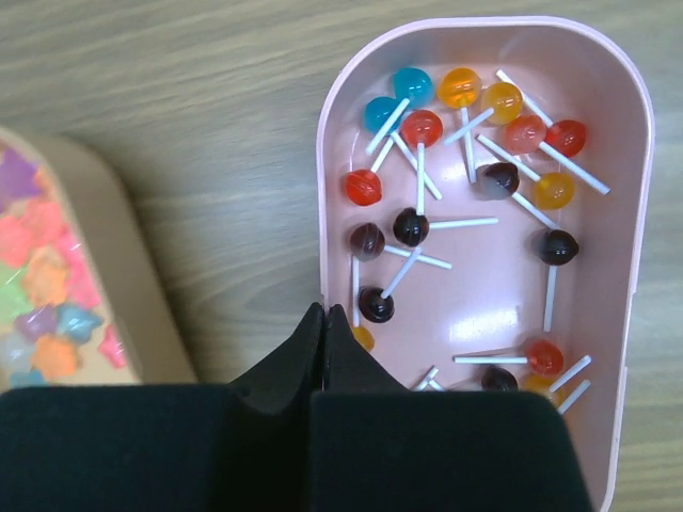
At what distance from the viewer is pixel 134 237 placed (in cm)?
17.5

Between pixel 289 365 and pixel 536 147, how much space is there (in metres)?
0.127

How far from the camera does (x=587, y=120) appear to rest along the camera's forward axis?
0.152 m

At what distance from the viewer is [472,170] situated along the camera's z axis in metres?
0.165

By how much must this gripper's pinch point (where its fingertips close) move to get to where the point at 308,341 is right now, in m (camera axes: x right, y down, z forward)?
(-0.003, 0.002, -0.044)

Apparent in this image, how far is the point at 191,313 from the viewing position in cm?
19.4

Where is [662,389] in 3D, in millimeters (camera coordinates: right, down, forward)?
(138, 56, 179)

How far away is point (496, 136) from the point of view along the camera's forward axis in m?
0.163

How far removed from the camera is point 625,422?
18.4 cm

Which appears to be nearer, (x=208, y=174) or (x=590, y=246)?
(x=590, y=246)

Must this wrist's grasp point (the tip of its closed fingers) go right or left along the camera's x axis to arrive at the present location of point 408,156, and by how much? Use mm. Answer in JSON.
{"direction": "right", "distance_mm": 32}

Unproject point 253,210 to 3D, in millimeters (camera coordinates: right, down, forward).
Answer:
(-40, -22, 182)

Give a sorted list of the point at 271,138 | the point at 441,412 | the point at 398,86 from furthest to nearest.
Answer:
the point at 271,138
the point at 398,86
the point at 441,412

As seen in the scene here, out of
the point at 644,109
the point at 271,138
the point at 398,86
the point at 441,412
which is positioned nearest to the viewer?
the point at 441,412

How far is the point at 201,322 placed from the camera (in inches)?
7.66

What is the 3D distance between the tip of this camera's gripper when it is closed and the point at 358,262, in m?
0.035

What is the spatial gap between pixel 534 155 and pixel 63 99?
201mm

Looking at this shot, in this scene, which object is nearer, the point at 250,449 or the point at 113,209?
the point at 250,449

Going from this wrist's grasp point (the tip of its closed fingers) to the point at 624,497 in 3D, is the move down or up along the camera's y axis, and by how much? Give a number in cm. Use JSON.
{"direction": "down", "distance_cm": 9.0}

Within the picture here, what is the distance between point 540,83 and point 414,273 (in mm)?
87

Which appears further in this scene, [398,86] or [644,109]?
[398,86]

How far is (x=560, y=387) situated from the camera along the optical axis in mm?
171

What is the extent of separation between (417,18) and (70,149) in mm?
146

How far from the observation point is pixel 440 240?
0.571ft

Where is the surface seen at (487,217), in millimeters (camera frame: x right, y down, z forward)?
(58, -18, 171)

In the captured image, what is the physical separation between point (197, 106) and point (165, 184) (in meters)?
0.037

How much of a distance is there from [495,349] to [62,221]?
19.8 cm
